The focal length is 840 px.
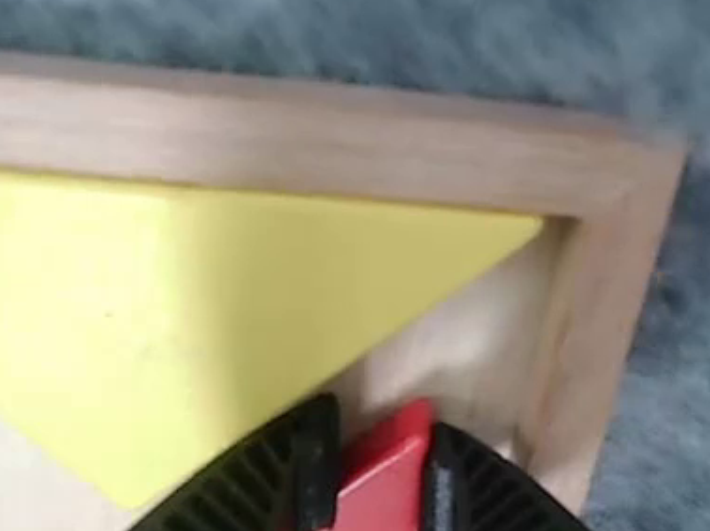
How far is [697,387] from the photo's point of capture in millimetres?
115

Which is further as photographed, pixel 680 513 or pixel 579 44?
pixel 680 513

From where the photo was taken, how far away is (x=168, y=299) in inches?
3.94

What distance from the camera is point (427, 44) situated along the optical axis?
94 millimetres

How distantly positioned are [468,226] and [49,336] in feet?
0.17

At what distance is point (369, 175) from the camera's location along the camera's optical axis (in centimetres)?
9.3

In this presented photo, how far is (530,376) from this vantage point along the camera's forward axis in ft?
0.37

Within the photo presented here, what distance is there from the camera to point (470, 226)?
0.10 m

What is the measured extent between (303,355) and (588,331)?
0.04m

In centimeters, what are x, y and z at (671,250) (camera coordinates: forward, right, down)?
(10.4, 4.0, -0.2)

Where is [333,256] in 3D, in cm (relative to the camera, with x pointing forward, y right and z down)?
(9.7, -0.2, -0.1)

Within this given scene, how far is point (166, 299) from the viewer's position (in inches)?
3.94

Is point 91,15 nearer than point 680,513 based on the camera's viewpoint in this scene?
Yes

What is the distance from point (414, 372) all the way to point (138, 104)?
5.0 centimetres

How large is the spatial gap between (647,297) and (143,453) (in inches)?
2.69

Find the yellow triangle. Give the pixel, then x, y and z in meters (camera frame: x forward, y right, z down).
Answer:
(138, 304), at (0.100, -0.025, 0.005)

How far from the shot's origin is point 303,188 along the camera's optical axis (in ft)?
0.31

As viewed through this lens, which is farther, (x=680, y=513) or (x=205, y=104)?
(x=680, y=513)
